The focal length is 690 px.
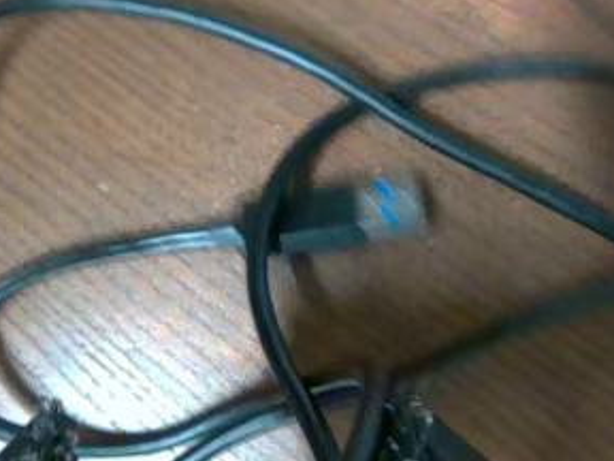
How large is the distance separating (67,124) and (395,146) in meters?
0.08

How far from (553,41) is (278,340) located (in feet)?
0.30

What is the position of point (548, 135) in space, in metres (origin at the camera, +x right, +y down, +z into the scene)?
(0.053, -0.021, 0.161)

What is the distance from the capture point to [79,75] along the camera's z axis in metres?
0.17

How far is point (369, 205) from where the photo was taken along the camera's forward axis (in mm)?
159

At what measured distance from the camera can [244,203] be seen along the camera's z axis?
16.0cm

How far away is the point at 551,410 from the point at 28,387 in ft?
0.38

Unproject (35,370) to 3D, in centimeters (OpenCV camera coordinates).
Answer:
(-6.4, 3.3, 15.6)

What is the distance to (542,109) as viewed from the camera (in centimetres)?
16.2

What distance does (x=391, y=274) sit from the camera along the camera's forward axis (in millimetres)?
157

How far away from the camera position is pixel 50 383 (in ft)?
0.51

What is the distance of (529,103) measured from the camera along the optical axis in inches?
6.38

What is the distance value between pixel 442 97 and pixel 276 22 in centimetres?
4.3

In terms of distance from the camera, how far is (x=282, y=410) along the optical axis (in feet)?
0.50

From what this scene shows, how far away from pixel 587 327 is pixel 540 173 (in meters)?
0.03

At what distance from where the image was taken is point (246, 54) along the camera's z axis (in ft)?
0.54

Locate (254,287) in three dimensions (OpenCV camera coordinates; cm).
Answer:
(-1.2, 1.3, 15.5)

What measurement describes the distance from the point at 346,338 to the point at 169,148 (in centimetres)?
6.0
